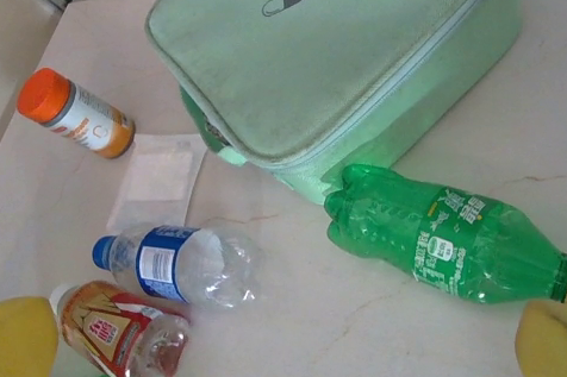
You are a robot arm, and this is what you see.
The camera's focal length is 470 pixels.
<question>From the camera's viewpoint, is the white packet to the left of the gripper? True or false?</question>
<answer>true</answer>
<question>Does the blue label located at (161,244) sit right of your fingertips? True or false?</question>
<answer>false</answer>
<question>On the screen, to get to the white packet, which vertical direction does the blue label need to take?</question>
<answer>up</answer>
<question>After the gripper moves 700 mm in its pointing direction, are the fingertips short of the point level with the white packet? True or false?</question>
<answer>false</answer>
